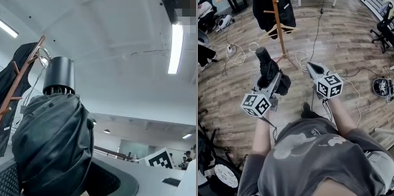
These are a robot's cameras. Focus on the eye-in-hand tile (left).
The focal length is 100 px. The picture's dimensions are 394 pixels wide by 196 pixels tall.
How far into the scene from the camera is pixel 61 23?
252.5cm

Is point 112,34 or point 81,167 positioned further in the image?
point 112,34

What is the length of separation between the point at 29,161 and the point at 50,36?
3836 mm

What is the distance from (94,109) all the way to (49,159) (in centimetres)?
412.4

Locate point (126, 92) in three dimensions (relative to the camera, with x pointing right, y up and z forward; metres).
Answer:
(1.195, 0.223, 4.515)

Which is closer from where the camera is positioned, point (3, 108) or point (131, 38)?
point (3, 108)

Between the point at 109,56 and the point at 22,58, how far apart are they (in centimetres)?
328.1

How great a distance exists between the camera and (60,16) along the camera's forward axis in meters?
2.363

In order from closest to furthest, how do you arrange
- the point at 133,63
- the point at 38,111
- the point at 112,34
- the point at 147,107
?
the point at 38,111, the point at 112,34, the point at 133,63, the point at 147,107

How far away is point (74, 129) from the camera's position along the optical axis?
3.45 inches

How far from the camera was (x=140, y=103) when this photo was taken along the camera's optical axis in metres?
4.447

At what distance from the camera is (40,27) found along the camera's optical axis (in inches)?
100.59

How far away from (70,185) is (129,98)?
469.8cm

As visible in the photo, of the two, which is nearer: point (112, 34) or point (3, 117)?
point (3, 117)

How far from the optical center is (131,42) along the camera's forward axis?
2.960 m

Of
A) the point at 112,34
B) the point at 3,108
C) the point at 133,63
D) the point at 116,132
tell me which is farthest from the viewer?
the point at 116,132

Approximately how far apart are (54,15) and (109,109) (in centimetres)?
368.0

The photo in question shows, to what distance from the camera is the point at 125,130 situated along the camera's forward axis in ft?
17.691

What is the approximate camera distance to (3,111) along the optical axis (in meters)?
0.387

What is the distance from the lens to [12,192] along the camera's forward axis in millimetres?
46

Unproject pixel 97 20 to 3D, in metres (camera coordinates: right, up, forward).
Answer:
(0.149, 2.063, 2.490)

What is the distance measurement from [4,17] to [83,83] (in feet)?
13.308

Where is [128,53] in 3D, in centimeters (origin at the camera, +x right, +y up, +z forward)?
(100.5, 138.3, 331.1)
